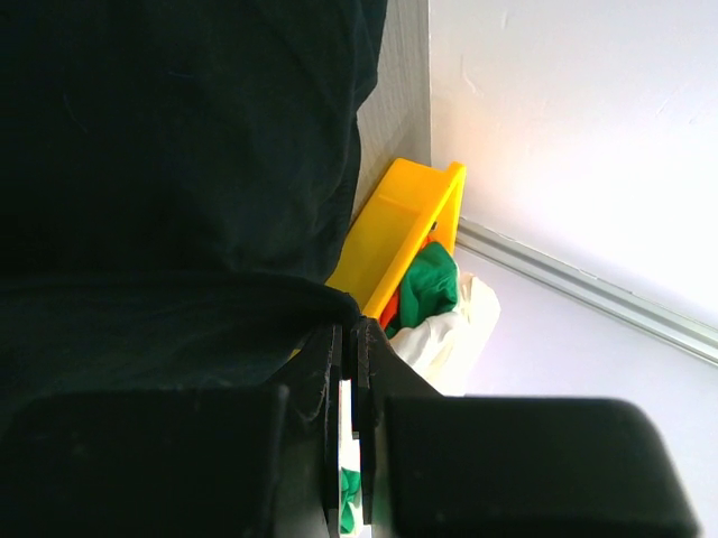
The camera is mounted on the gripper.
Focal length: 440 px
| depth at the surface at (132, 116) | 5.6 inches |
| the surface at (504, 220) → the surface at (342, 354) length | 19.0 inches |
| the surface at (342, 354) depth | 4.1 inches |
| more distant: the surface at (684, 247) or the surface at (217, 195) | the surface at (684, 247) |
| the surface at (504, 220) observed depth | 21.3 inches |
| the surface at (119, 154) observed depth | 5.8 inches |
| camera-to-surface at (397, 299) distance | 13.9 inches |
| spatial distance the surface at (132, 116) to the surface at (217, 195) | 2.2 inches |
